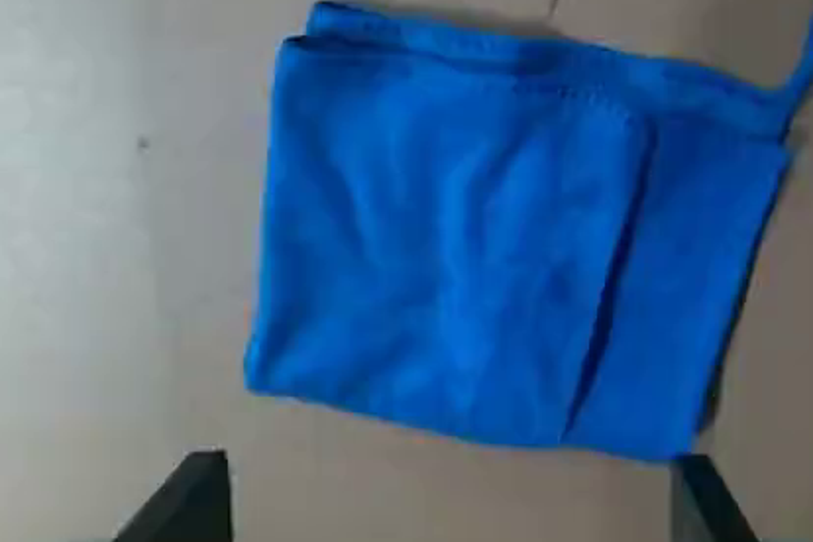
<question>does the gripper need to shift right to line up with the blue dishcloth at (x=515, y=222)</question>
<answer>yes</answer>
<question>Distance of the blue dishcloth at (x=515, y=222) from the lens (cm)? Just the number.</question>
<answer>25.7</answer>
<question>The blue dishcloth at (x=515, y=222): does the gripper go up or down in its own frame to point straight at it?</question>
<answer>up</answer>
